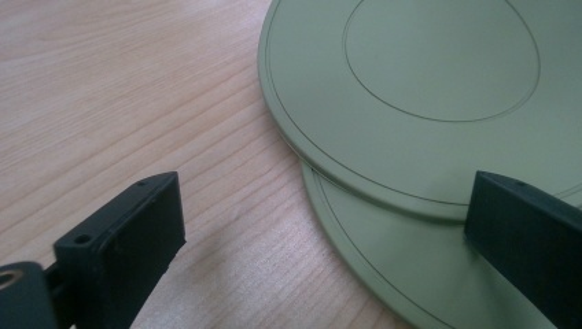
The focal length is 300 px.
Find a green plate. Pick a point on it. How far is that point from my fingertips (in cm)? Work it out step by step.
Where the fingertips would meet: pixel (316, 184), depth ≈ 11.4 cm
Green plate: pixel (405, 251), depth ≈ 8.9 cm
Ahead = object depth - fingertip depth = 8.9 - 11.4 = -2.5 cm
Right of the fingertips ≈ 2.5 cm
Down from the fingertips ≈ 1.9 cm
Straight-line distance = √(ahead² + right² + down²) = √((-2.5)² + 2.5² + 1.9²) = 4.0 cm
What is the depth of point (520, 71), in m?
0.12
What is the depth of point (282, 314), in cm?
10.0
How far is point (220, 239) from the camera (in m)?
0.11
